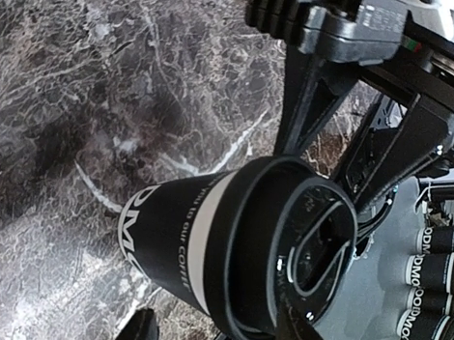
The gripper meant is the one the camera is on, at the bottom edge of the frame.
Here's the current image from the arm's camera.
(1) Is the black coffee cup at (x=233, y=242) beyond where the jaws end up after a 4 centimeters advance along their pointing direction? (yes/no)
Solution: no
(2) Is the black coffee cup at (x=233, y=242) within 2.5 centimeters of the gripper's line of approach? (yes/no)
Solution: yes
